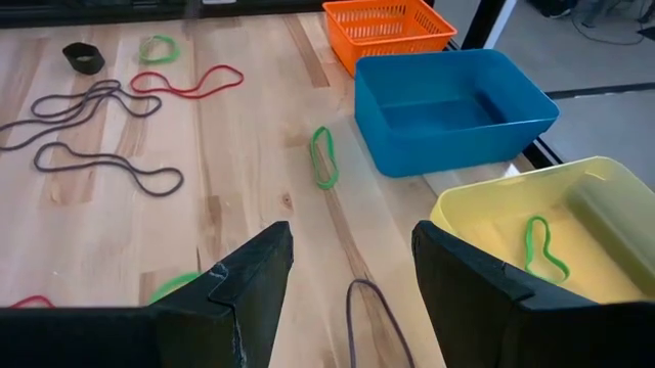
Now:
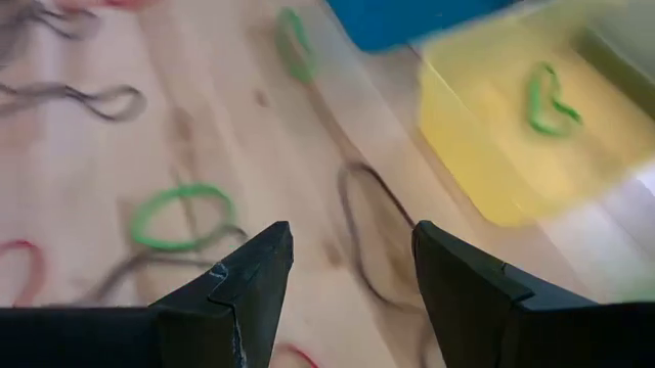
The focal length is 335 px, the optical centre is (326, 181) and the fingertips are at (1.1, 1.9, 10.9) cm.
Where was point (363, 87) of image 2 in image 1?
[378, 207]
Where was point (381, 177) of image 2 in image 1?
[383, 295]
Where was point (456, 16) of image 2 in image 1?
[468, 161]
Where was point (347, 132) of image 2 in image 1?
[358, 246]
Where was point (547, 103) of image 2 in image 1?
[540, 253]
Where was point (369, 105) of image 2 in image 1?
[381, 225]
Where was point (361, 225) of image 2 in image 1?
[359, 338]
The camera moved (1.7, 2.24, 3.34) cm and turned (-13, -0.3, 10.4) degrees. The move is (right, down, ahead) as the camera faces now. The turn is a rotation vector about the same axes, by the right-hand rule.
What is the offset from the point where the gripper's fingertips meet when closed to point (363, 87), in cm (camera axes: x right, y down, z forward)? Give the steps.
In image 1: (378, 207)
Lens distortion: small
With the camera's turn undone = (378, 207) rotated by (13, 0.3, -10.4) degrees = (377, 121)
Disparity in y = 121 - 87 = 34 px
Pixels from centre = 121 - 181 = -60 px
Depth = (focal length * move down - pixels from centre * move ahead) / disparity = (335 * 2.24 - (-60) * 3.34) / 34 = (750.4 - (-200.4)) / 34 = 950.8 / 34 = 28.0 cm
Right of the camera = (x - centre x) * depth / focal length = (363 - 326) * 28.0 / 335 = 3.1 cm
Down from the camera = (y - centre y) * depth / focal length = (87 - 181) * 28.0 / 335 = -7.9 cm
From the fingertips = (right, down, depth) - fingertips = (3.1, -7.9, 28.0) - (1.1, 1.9, 10.9) = (2.0, -9.8, 17.1) cm
If I closed now, would that point be between the fingertips? no
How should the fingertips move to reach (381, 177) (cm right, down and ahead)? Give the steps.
In image 1: (383, 295)
Lens distortion: small
With the camera's turn undone = (383, 295) rotated by (13, 0.3, -10.4) degrees = (394, 204)
Disparity in y = 204 - 177 = 27 px
Pixels from centre = 204 - 181 = 23 px
Depth = (focal length * move down - pixels from centre * move ahead) / disparity = (335 * 2.24 - 23 * 3.34) / 27 = (750.4 - 76.82) / 27 = 673.58 / 27 = 24.9 cm
Right of the camera = (x - centre x) * depth / focal length = (381 - 326) * 24.9 / 335 = 4.1 cm
Down from the camera = (y - centre y) * depth / focal length = (177 - 181) * 24.9 / 335 = -0.3 cm
From the fingertips = (right, down, depth) - fingertips = (4.1, -0.3, 24.9) - (1.1, 1.9, 10.9) = (3.0, -2.2, 14.0) cm
If I closed now, would that point be between the fingertips? no
